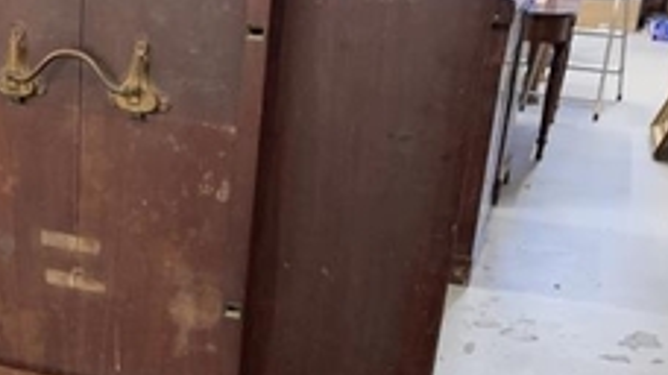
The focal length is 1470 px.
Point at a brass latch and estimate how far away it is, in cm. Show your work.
Position in the image: (118, 92)
Edges: (4, 65), (165, 101)
Size in pixels = √((165 − 4)² + (101 − 65)²) = 165 px
Real size ≈ 19.0 cm
Depth = focal length × real size ÷ size in pixels = 1470 × 19.0 ÷ 165 = 169.3 cm
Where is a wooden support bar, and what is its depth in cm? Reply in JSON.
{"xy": [244, 229], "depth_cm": 166.5}
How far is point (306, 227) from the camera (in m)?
1.672
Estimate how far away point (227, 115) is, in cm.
166.0
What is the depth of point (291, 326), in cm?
172.8
